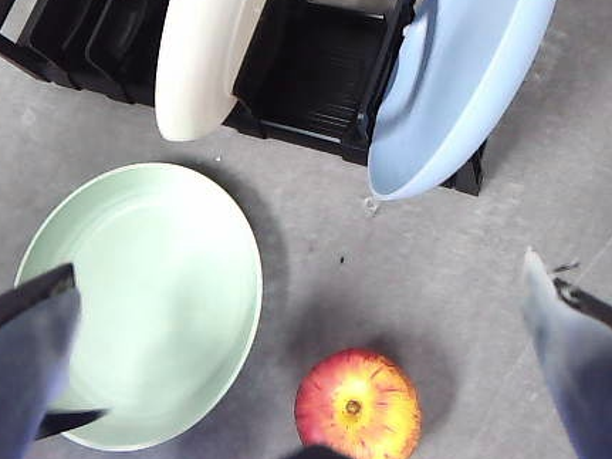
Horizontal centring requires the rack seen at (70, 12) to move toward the right.
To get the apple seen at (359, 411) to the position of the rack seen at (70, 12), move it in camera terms 214 millimetres to the left, 255 millimetres up and 146 millimetres forward.
